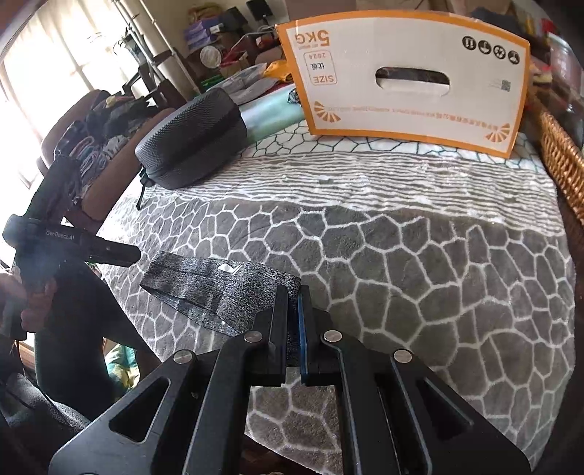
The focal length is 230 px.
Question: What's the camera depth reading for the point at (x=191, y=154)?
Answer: 28.3 cm

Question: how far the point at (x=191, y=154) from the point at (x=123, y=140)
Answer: 101.5 cm

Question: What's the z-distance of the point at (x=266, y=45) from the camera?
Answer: 110.9 cm

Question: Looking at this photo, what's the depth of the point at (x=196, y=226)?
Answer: 26.8 cm

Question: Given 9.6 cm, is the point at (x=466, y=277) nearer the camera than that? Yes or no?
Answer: no

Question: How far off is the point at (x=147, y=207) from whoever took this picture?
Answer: 36.4 cm

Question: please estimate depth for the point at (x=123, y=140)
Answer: 86.6 cm

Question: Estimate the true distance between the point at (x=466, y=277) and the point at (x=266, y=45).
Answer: 165.5 cm

